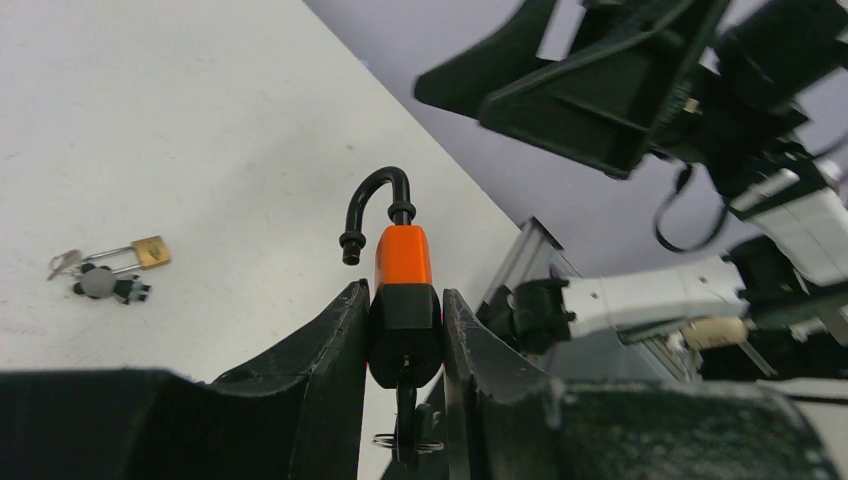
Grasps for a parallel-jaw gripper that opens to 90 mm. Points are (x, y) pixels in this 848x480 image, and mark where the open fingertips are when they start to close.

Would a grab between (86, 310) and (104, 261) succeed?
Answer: Yes

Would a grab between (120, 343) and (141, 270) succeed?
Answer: No

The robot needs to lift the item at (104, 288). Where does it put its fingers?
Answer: [[68, 260], [153, 311]]

